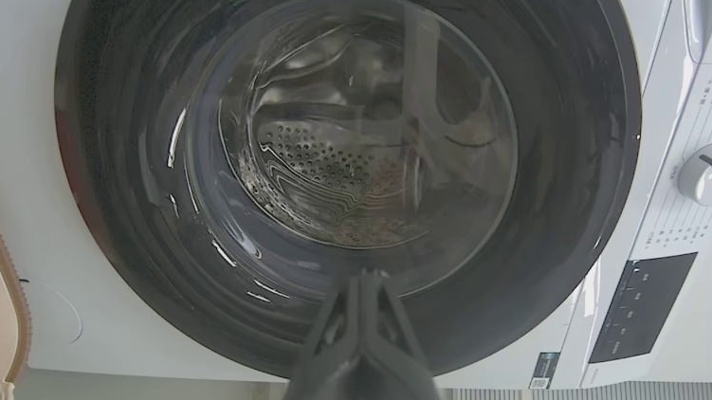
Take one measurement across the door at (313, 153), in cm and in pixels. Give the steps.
Real size ≈ 48.8 cm
Opposite edges: (61, 153), (636, 153)
Apparent size = 636 − 61 = 575 px
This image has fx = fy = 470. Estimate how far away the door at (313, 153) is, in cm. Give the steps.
Depth = focal length × real size / apparent size = 470 × 48.8 / 575 = 39.9 cm
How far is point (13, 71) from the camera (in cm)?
40.6
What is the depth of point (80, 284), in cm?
54.0
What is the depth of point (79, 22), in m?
0.346
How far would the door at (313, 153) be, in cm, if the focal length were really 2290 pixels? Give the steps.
Depth = focal length × real size / apparent size = 2290 × 48.8 / 575 = 194.4 cm
